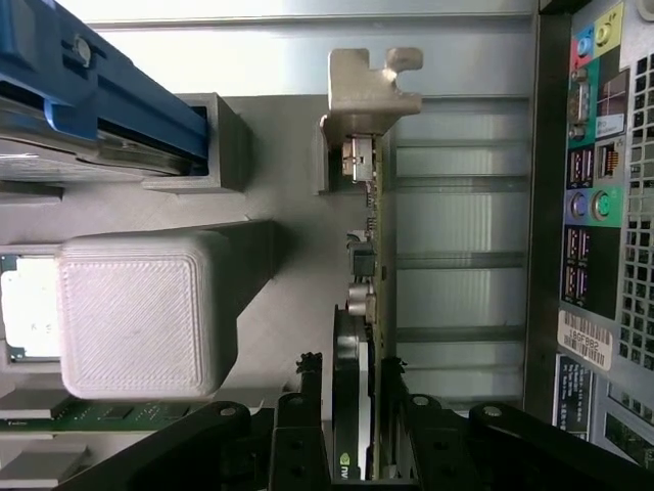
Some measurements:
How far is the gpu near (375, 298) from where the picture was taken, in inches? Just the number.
5.3
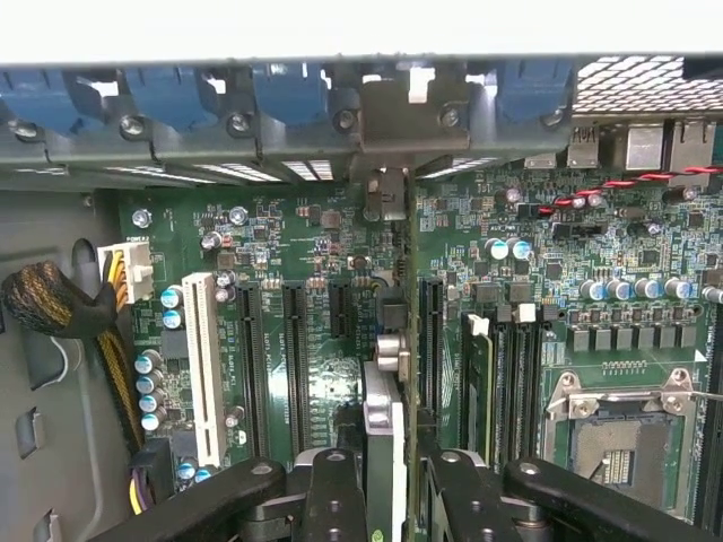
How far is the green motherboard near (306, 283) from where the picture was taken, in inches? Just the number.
7.9
